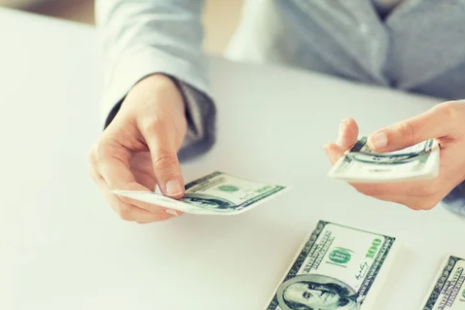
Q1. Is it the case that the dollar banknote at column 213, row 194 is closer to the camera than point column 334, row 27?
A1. yes

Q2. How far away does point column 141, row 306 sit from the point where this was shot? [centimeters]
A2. 84.2

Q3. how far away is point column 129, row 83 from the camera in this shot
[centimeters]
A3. 99.7

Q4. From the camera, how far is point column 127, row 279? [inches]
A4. 34.1

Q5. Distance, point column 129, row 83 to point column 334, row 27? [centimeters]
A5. 23.2

